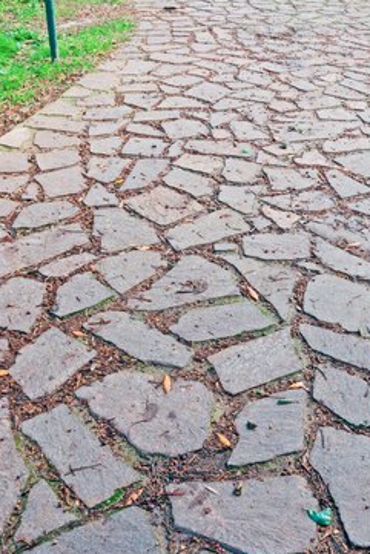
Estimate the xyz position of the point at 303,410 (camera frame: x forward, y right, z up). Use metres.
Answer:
(2.21, 0.39, -0.44)

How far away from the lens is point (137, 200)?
11.4 ft

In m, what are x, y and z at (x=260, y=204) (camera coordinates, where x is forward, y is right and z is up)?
(3.42, 0.39, 0.37)

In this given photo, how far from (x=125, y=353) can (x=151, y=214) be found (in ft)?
3.53

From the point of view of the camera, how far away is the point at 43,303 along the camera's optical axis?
2.71 m

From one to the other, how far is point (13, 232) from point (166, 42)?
3668mm

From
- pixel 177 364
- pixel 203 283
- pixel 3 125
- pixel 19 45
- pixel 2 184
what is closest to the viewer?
pixel 177 364

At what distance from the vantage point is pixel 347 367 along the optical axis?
2.39 metres

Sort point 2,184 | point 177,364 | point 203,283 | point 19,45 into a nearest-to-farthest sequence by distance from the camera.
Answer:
point 177,364
point 203,283
point 2,184
point 19,45

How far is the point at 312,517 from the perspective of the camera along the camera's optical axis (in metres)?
1.87

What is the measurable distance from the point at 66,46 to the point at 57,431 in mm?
4545

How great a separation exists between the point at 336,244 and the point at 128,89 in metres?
2.56

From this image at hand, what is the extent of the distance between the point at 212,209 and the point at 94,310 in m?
1.00

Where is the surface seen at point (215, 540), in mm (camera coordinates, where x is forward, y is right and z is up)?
(1817, 83, -713)

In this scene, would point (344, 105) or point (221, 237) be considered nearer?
point (221, 237)

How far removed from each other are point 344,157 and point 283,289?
1.51 metres

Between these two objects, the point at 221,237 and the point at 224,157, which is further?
the point at 224,157

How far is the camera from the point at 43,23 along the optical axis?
6.72 m

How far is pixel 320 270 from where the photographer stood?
291cm

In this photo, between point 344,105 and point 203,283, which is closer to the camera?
point 203,283

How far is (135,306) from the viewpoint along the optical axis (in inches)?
106

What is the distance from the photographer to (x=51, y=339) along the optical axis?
251 centimetres

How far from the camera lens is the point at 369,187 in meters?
3.62
